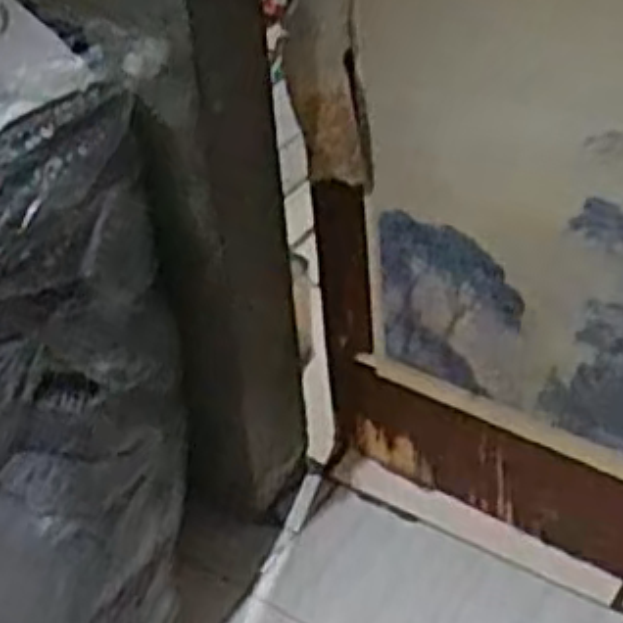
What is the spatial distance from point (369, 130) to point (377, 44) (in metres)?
0.11

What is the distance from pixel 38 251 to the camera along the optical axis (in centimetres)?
116.0

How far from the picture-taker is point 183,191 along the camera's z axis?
131.0cm

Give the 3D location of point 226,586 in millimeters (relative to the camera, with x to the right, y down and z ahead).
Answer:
(-110, 353, 1511)

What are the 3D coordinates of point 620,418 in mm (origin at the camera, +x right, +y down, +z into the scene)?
(328, 112, 1267)

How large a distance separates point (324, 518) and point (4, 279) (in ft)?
2.01

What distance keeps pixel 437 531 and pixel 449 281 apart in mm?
373

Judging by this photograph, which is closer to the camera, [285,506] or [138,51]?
[138,51]

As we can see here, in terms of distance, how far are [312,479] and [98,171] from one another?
0.60m

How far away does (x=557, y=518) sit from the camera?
1.45m

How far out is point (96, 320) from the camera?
4.053ft

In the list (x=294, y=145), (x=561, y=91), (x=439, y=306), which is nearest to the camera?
(x=561, y=91)

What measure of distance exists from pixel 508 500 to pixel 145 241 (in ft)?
1.89

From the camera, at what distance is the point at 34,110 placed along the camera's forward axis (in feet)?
3.67

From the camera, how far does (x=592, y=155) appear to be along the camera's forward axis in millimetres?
1107

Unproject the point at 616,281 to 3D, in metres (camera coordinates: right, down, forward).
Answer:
(0.304, -0.031, 1.180)

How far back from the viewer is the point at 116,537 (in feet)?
4.24

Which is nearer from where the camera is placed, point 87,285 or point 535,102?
point 535,102

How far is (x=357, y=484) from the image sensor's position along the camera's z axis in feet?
5.21

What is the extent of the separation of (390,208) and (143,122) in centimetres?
30.5

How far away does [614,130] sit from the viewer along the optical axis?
1.08 meters

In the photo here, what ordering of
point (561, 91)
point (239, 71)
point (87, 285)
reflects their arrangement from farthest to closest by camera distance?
point (239, 71) → point (87, 285) → point (561, 91)

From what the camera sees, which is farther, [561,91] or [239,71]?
[239,71]
